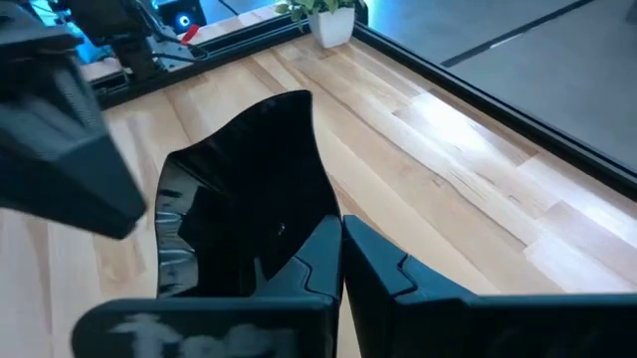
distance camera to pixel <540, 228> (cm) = 31.4
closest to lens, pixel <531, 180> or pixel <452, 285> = pixel <452, 285>
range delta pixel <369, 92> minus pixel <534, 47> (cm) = -163.9
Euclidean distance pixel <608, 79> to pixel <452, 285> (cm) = 247.4
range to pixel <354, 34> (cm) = 60.6
